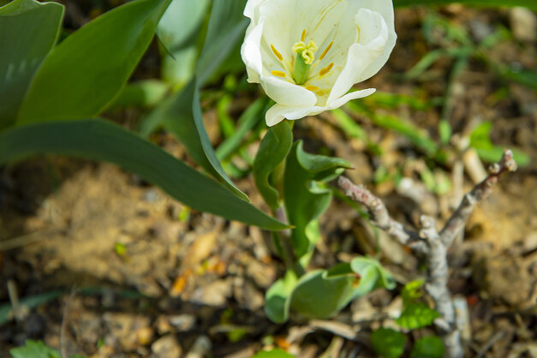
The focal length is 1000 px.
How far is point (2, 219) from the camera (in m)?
0.46
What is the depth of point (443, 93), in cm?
52.8
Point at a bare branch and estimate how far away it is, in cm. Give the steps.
Position in the image: (475, 198)
Endpoints: (442, 243), (512, 152)
Size in the image = sqrt((512 - 442)^2 + (243 - 152)^2) = 115 px
Physical size: about 4.2 cm
Distance from the camera = focal length * physical size / size in the image = 1000 * 4.2 / 115 = 36.5 cm
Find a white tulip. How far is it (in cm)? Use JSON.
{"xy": [316, 35], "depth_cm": 35.7}
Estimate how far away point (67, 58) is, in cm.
38.6
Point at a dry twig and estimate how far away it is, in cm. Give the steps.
Position in the image: (432, 244)
Endpoints: (428, 217), (456, 357)
Size in the image = sqrt((456 - 428)^2 + (357 - 217)^2) = 143 px
Physical size: about 5.5 cm
Distance from the camera = focal length * physical size / size in the image = 1000 * 5.5 / 143 = 38.5 cm
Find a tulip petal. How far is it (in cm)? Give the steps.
Position in the image: (363, 52)
Endpoints: (332, 102), (380, 14)
Size in the image = sqrt((380 - 332)^2 + (102 - 14)^2) = 100 px
Physical size: about 3.2 cm
Distance from the camera = focal length * physical size / size in the image = 1000 * 3.2 / 100 = 32.0 cm
